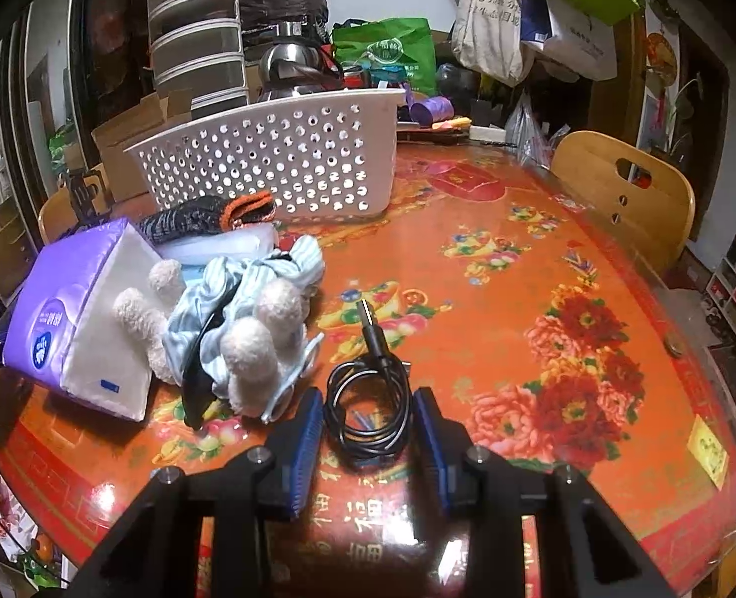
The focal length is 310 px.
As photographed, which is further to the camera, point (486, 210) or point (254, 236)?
point (486, 210)

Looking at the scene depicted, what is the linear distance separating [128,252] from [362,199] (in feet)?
0.65

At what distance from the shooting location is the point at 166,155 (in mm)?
233

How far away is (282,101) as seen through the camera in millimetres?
201

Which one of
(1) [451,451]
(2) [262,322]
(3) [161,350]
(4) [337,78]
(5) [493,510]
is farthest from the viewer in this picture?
(4) [337,78]

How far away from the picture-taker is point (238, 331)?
0.311ft

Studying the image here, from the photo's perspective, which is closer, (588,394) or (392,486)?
(392,486)

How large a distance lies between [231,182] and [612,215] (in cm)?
72.3

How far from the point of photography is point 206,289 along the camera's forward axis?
0.14 metres

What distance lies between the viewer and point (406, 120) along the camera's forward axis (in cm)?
61.1

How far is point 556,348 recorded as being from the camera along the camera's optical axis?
162 mm

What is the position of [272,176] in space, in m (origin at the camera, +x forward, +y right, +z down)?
(0.256, -0.087, -0.113)

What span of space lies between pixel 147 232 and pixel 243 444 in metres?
0.16

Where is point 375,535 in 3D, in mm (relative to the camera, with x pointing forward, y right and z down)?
(96, 3, 94)

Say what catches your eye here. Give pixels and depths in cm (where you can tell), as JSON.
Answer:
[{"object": "plush toy", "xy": [238, 325], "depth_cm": 9.7}, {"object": "coiled cable", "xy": [367, 407]}]

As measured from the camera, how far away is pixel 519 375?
15.0 centimetres

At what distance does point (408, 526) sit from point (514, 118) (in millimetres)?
961

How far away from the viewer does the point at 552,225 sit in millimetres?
285
